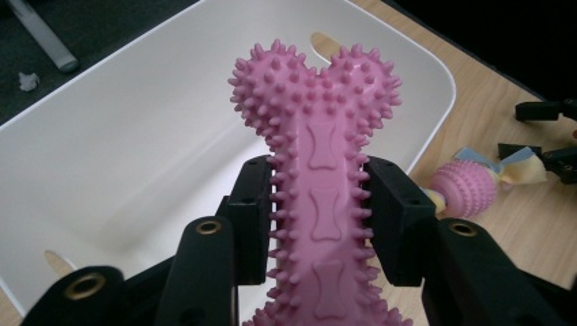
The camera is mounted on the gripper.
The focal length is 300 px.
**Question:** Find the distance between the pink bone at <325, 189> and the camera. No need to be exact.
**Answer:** 8 cm

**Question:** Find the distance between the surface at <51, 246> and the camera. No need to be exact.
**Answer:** 18 cm

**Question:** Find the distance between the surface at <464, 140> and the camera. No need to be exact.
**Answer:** 35 cm

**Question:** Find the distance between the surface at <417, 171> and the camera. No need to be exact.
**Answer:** 33 cm

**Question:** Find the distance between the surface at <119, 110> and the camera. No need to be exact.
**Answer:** 21 cm

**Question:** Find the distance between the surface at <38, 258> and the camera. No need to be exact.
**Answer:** 16 cm

